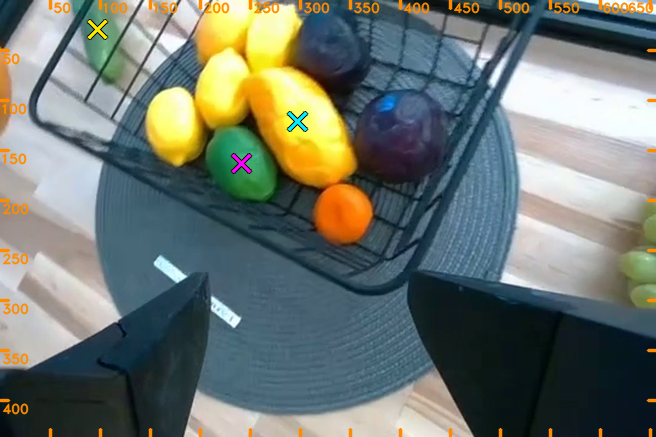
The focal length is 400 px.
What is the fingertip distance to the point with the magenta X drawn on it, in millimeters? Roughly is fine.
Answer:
210 mm
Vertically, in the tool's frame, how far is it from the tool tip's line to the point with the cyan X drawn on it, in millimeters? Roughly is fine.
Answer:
Up 21 mm
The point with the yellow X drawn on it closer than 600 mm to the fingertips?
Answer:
Yes
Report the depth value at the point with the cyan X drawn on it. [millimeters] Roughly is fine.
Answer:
291 mm
